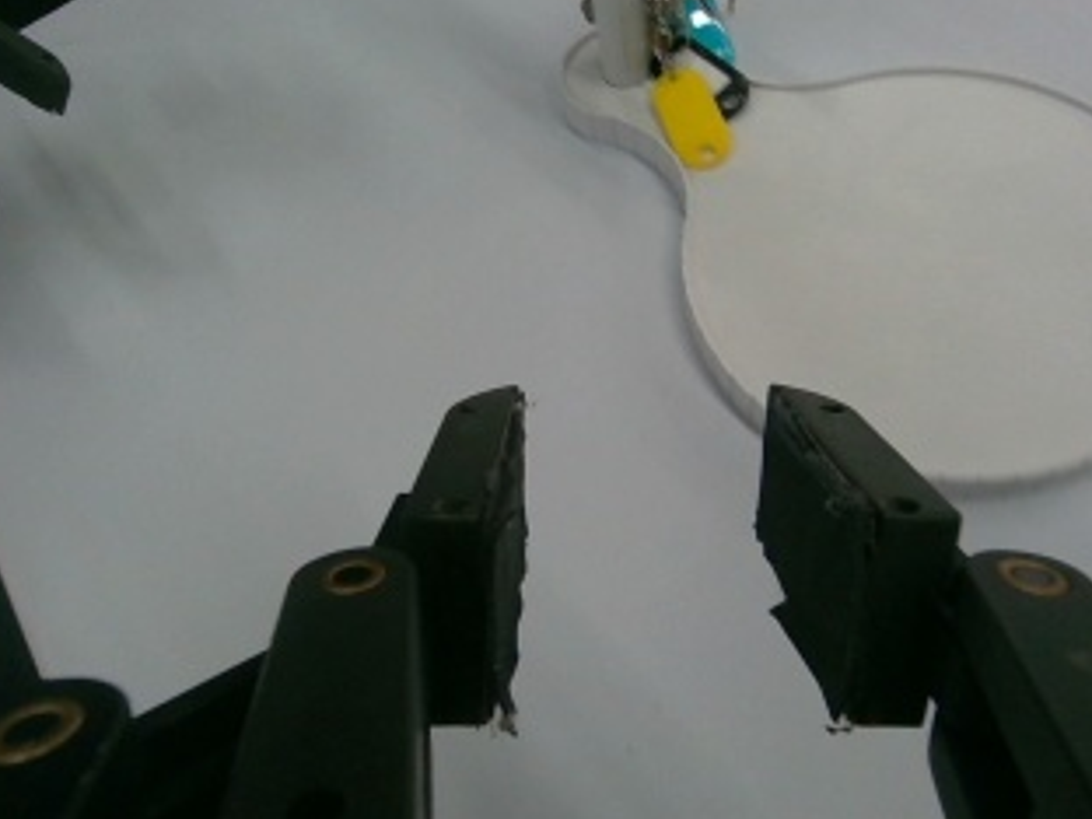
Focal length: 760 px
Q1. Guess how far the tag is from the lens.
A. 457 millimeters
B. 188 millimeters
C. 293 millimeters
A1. C

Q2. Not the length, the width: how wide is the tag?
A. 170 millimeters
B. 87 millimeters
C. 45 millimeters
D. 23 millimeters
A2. D

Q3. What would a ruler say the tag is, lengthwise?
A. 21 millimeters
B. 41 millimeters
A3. B

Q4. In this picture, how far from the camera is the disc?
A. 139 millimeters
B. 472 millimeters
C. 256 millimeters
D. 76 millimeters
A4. C

